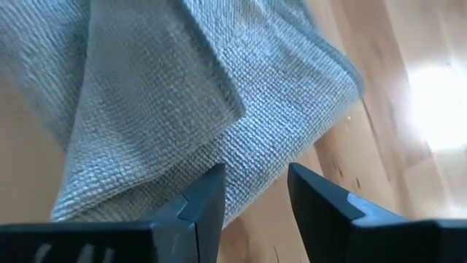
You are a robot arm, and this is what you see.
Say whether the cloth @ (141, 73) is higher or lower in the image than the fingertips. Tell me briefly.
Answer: The cloth @ (141, 73) is higher in the image.
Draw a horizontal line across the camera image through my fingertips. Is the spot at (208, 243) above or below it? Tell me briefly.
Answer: In the camera image, the spot at (208, 243) is below the fingertips.
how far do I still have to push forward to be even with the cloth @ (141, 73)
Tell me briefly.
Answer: That'd be 0.9 centimeters.
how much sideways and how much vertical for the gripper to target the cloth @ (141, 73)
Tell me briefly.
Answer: Shift 5.2 centimeters left and 4.4 centimeters up.
